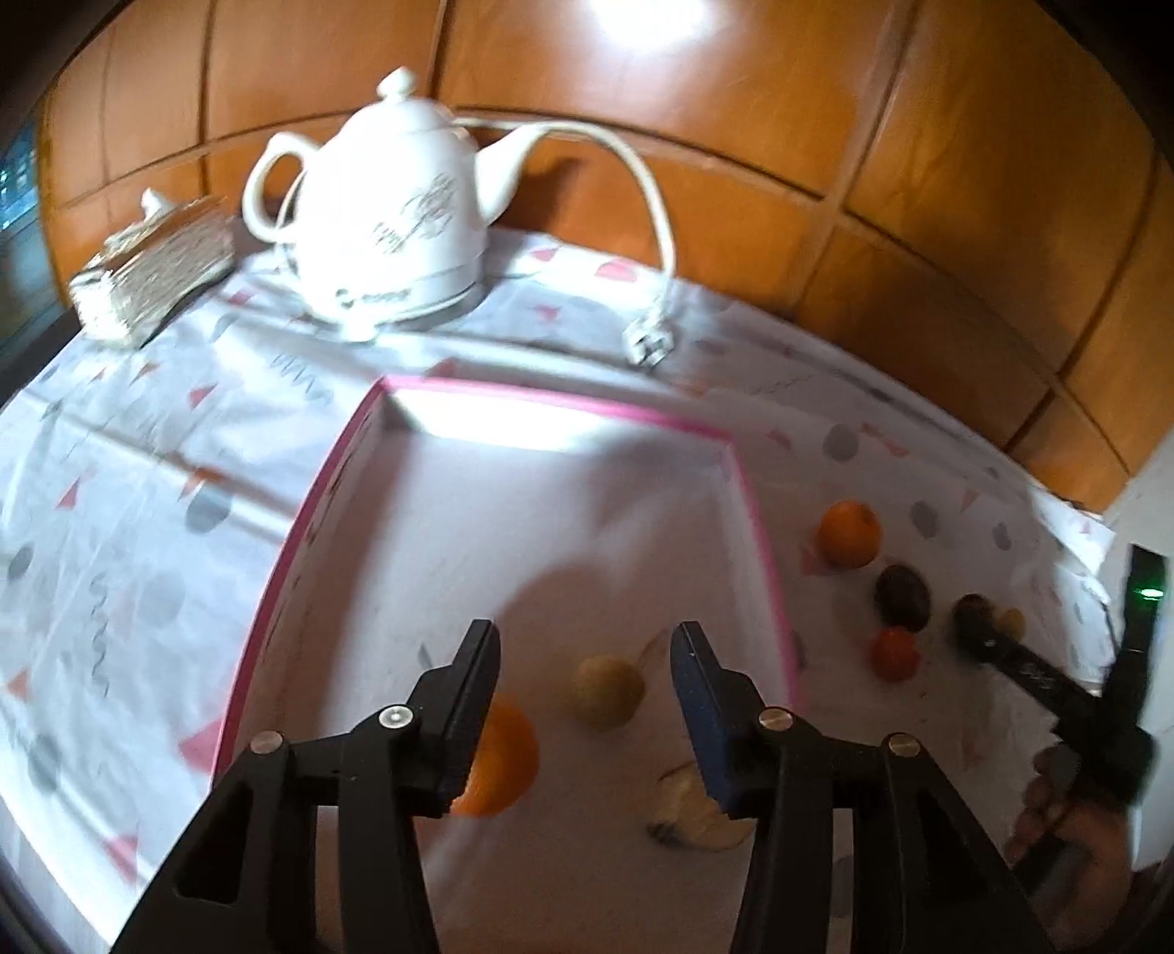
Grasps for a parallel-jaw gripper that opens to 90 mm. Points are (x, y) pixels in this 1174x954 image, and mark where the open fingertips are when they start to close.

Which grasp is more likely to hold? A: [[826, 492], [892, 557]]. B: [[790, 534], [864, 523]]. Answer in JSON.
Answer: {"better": "B", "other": "misses"}

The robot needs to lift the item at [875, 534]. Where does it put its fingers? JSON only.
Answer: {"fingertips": [[806, 508], [874, 582]]}

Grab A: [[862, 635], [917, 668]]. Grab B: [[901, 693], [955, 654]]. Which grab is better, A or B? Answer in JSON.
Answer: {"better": "A", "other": "slips"}

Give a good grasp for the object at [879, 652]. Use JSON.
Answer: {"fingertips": [[869, 606], [912, 714]]}

